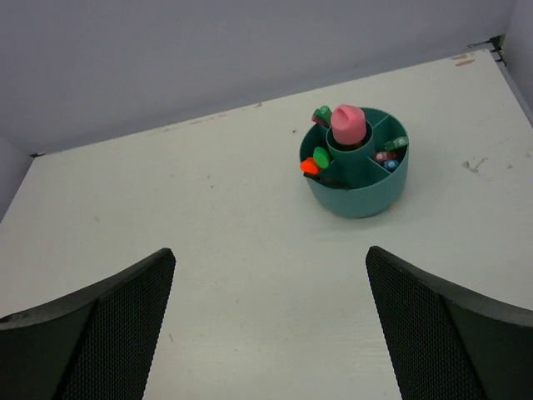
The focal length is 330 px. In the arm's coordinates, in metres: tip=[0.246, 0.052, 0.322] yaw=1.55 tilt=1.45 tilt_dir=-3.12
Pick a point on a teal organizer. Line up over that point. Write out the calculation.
Teal organizer: at (358, 197)
Spot straight below the gripper: (354, 349)
Offset right in the image ≈ 0.035 m
Offset up in the image ≈ 0.173 m
Image right, in the arm's axes = (cos(yaw), sin(yaw)) = (cos(1.55), sin(1.55)) = (0.021, 1.000)
Image up, in the arm's axes = (-sin(yaw), cos(yaw)) = (-1.000, 0.021)
Move = offset right × image right + offset up × image up = 0.035 × (0.021, 1.000) + 0.173 × (-1.000, 0.021) = (-0.172, 0.039) m
Goal = tip + move = (0.246, 0.052) + (-0.172, 0.039) = (0.074, 0.091) m
Length of the move = √((-0.172)² + 0.039²) = 0.176 m
Already lined up (within 0.02 m)? 0.176 ≥ 0.02, so no
